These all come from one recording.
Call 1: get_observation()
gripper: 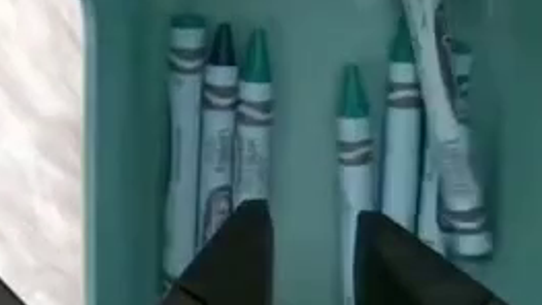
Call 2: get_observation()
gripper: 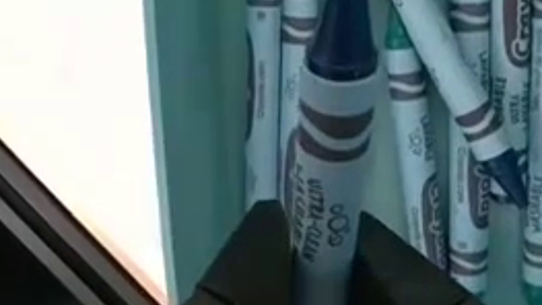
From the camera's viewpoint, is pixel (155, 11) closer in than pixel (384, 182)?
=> Yes
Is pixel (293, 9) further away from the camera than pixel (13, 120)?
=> No
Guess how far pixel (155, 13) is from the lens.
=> 5.2 in
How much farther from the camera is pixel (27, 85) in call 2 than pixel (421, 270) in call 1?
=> 4.1 in
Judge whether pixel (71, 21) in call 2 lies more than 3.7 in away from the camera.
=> Yes
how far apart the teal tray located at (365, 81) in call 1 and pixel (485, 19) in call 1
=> 1.3 in
